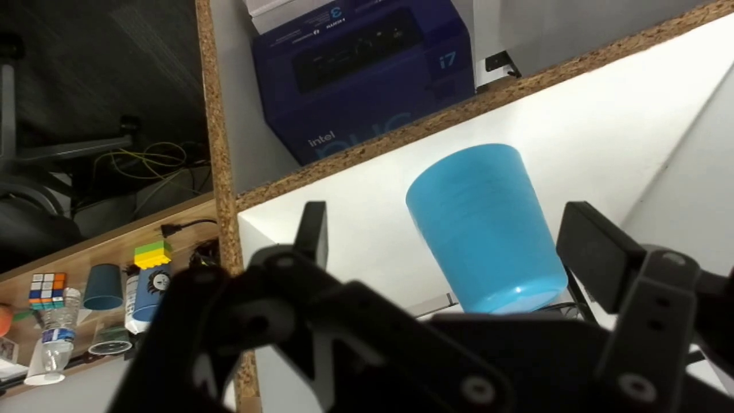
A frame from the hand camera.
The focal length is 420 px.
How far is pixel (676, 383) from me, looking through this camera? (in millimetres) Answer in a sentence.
Pixel (676, 383) lies at roughly 70 millimetres from the camera.
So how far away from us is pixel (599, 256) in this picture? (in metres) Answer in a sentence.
The distance from the camera to pixel (599, 256) is 0.133 metres.
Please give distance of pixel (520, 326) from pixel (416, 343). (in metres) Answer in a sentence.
The 3D distance between pixel (520, 326) and pixel (416, 343) comes to 0.028 metres.
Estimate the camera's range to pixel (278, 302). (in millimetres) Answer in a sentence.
The distance from the camera to pixel (278, 302) is 105 millimetres.
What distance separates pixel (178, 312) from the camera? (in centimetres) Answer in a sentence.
Looking through the camera, pixel (178, 312) is about 9.4 centimetres away.
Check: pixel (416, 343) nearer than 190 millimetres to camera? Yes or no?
Yes.
